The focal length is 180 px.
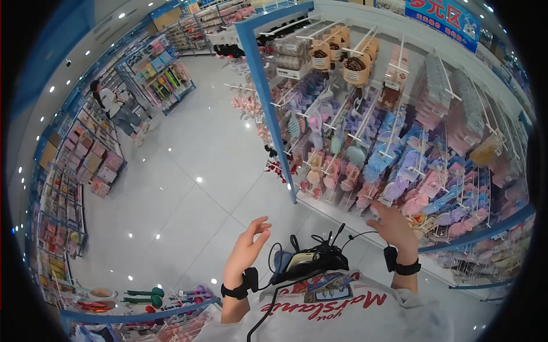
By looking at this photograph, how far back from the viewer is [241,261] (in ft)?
1.066

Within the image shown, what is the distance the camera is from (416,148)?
41.1cm

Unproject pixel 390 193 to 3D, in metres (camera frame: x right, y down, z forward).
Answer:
(0.467, 0.111, 0.584)

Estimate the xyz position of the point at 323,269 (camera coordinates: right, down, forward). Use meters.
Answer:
(0.148, 0.308, 0.439)

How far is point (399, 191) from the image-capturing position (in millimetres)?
540

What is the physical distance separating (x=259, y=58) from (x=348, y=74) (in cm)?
24.9

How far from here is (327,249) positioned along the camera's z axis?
0.468 m

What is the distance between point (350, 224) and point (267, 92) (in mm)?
1120

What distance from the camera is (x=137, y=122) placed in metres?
2.129

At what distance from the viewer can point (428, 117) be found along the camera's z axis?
0.307m

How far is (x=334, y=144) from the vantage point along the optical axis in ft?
2.205

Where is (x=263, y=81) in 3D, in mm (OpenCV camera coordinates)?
(-31, -256, 489)

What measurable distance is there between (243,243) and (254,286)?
0.140 metres

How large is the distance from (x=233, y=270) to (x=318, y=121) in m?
0.535

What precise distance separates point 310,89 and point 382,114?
319 mm

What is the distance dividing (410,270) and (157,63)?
333.7cm

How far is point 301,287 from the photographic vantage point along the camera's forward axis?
0.359 m

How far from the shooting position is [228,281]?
31.1 centimetres
